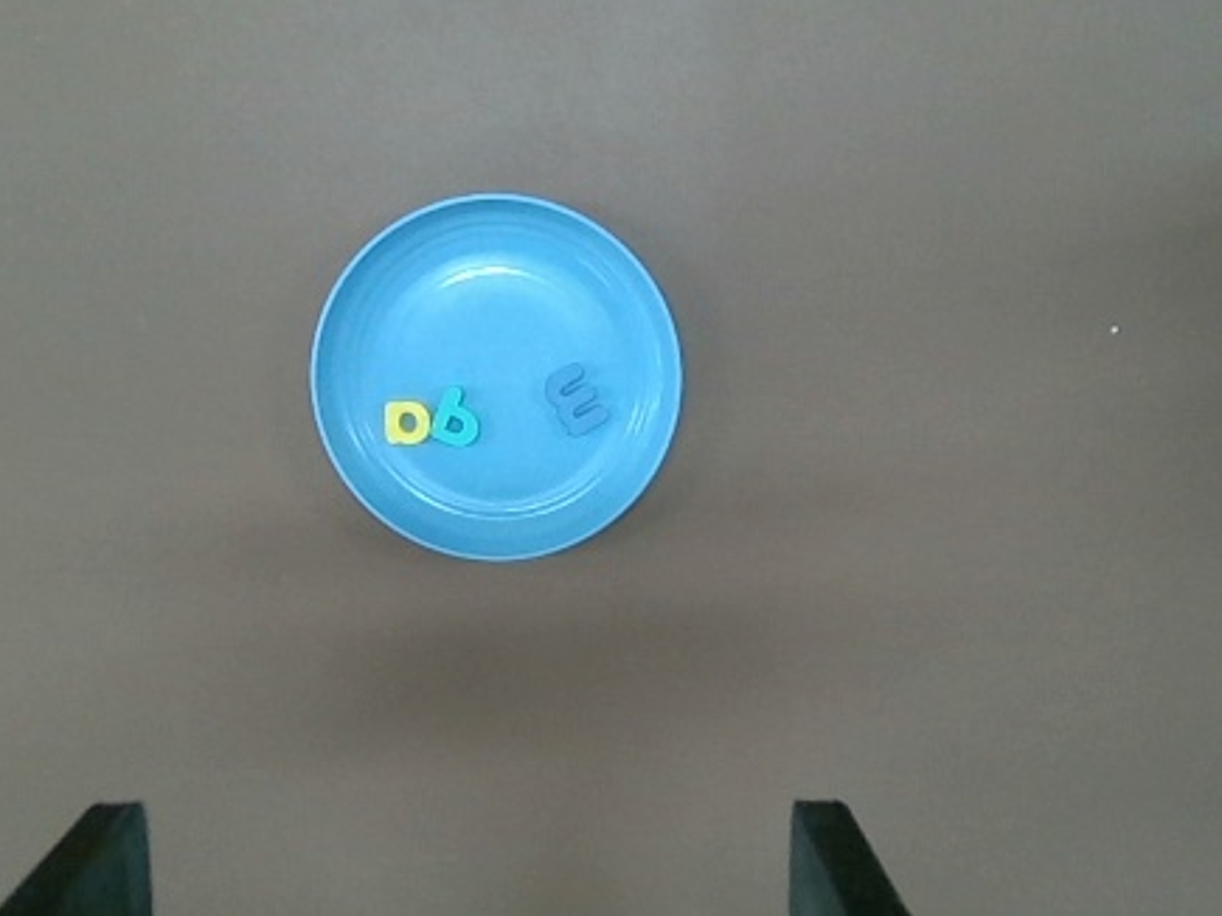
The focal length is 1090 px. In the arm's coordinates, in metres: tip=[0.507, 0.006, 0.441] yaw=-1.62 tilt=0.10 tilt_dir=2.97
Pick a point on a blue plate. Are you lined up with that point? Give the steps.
Blue plate: pixel (493, 366)
Going straight down, the gripper lands at: (533, 374)
Gap right in the image ~ -0.022 m
Gap up in the image ~ 0.006 m
Image right, in the arm's axes = (cos(yaw), sin(yaw)) = (cos(-1.62), sin(-1.62)) = (-0.049, -0.999)
Image up, in the arm's axes = (-sin(yaw), cos(yaw)) = (0.999, -0.049)
Move = gap right * image right + gap up * image up = -0.022 * (-0.049, -0.999) + 0.006 * (0.999, -0.049) = (0.007, 0.022) m
Goal = tip + move = (0.507, 0.006) + (0.007, 0.022) = (0.514, 0.028) m
Distance to move = sqrt(0.007**2 + 0.022**2) = 0.023 m
Lined up (within 0.02 m)? 0.023 >= 0.02, so no
